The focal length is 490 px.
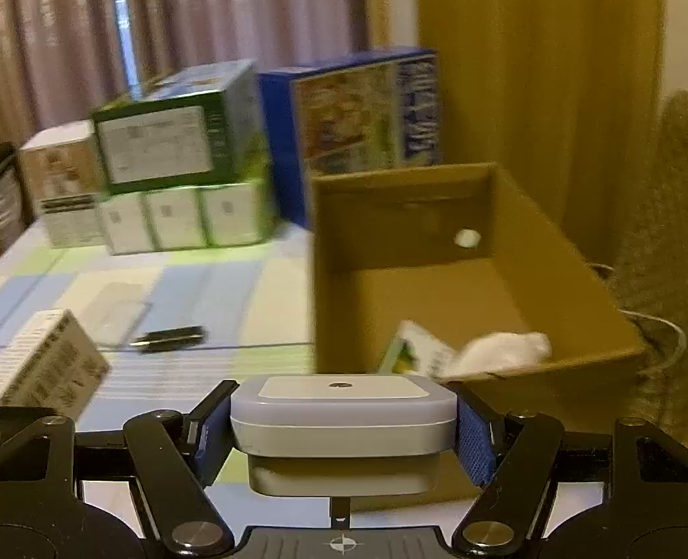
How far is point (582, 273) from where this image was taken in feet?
1.175

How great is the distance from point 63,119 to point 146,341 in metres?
1.467

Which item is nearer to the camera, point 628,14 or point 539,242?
point 539,242

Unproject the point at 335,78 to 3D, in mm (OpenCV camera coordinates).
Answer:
(-12, -271, 635)

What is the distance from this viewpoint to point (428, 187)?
21.85 inches

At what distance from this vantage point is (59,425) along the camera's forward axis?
81 mm

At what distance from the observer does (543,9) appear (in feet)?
2.395

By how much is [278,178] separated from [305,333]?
11.34 inches

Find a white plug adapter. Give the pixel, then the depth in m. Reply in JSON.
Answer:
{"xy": [344, 410], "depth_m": 0.111}

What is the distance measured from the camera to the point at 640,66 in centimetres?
78.3

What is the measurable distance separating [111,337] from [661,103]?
1.048 metres

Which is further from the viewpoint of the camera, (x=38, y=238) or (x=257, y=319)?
(x=38, y=238)

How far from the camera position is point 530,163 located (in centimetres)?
89.0

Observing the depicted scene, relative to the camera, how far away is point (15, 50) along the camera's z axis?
1.357m

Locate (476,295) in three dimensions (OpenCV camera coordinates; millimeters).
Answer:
(152, 18, 555)

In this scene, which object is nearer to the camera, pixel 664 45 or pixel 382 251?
pixel 382 251

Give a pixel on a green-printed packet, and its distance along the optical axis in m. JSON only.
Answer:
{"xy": [419, 353], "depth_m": 0.413}

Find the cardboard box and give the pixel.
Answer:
(337,291)

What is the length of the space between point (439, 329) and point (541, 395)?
23.6cm

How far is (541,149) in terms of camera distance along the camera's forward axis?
875 mm
